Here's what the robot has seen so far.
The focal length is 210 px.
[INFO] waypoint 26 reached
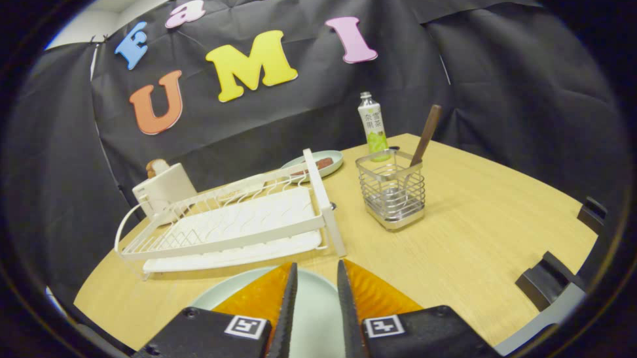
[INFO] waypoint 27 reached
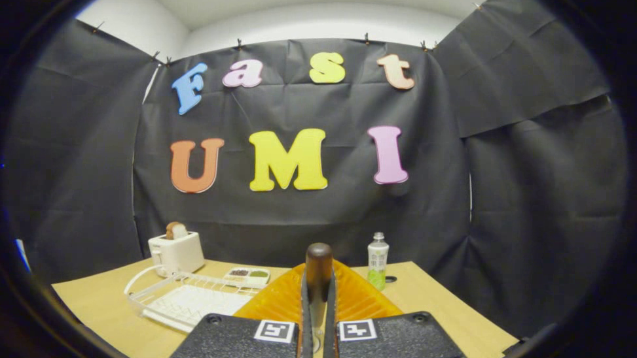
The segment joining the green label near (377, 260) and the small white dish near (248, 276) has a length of 44.9cm.
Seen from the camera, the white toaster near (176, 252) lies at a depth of 54.4cm.
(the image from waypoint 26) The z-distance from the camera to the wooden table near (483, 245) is 19.5cm.
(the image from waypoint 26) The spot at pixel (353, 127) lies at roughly 84.1cm from the camera.
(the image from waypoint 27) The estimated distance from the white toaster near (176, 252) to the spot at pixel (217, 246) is 33.4cm.
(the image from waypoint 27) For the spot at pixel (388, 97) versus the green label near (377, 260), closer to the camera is the green label near (377, 260).
